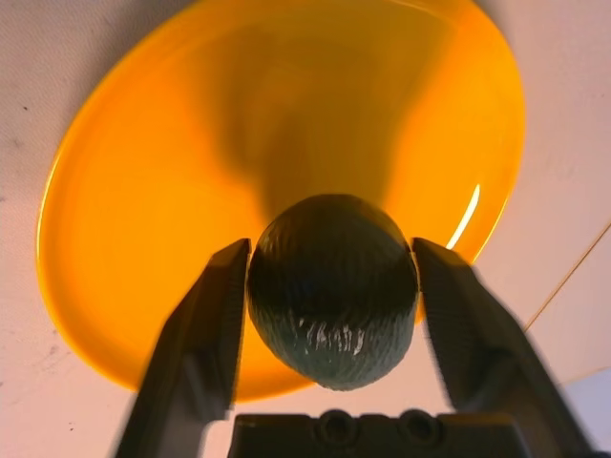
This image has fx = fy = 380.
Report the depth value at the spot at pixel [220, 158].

Around 14.8 centimeters.

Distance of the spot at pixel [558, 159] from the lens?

Around 22.7 centimeters.

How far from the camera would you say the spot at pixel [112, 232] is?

Around 14.9 centimeters.

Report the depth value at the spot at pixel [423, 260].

Around 11.6 centimeters.

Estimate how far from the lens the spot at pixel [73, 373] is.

Around 20.2 centimeters.

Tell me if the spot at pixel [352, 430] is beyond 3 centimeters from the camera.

Yes.

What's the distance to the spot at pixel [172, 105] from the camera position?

Around 12.9 centimeters.

